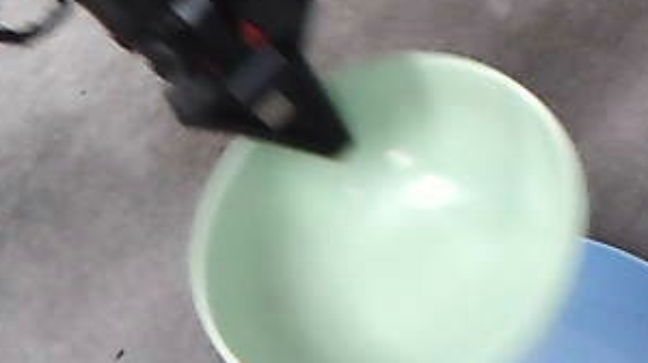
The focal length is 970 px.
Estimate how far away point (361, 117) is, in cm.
35.9
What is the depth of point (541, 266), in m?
0.325
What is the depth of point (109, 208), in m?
0.522
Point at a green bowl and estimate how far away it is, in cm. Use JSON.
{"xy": [374, 281], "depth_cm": 35.8}
